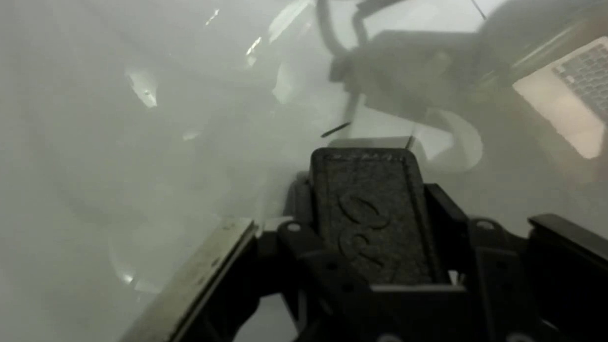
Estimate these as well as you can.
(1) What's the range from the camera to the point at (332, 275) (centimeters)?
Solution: 9.2
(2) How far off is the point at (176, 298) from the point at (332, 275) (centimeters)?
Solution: 3.9
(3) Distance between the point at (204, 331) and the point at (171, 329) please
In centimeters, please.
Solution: 0.7
